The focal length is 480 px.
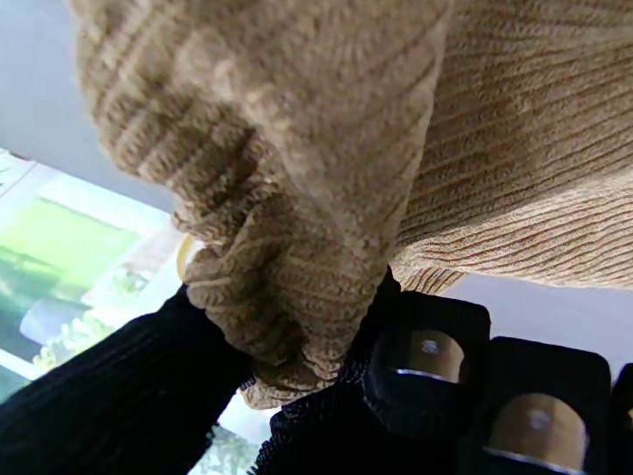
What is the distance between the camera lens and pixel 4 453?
2.33 inches

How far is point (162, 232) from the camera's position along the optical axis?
1.866 feet

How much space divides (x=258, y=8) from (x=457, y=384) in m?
0.058

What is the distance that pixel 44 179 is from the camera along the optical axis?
2.039 feet

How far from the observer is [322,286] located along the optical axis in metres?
0.081

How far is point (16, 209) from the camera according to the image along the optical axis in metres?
0.602

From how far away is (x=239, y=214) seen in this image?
0.263 ft

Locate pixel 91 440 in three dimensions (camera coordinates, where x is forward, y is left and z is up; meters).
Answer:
(0.062, 0.027, -0.025)

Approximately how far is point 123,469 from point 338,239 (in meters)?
0.042

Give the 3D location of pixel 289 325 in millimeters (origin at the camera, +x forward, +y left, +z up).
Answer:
(87, 4, -16)

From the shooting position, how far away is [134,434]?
65mm

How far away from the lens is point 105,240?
1.870ft

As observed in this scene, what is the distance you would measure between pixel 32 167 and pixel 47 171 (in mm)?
21

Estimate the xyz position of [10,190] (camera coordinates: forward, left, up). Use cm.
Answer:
(61.6, 34.9, 5.3)

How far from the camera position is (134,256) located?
0.556 meters
